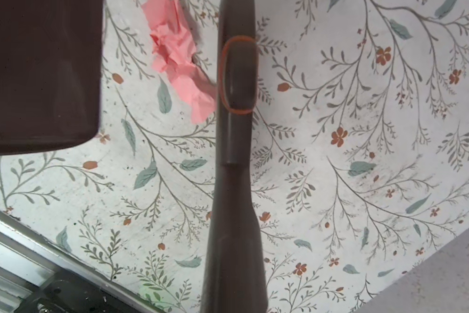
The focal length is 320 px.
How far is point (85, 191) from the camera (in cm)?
26.4
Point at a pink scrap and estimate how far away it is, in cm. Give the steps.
Position in the image: (169, 30)
Edge pixels: (152, 64), (195, 46)
Span in pixels = √((195 − 152)² + (64 − 46)²) = 47 px
Real span ≈ 3.4 cm
Depth = focal length × real span ÷ span in pixels = 320 × 3.4 ÷ 47 = 23.1 cm
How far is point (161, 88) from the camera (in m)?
0.241
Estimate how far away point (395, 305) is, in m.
0.495
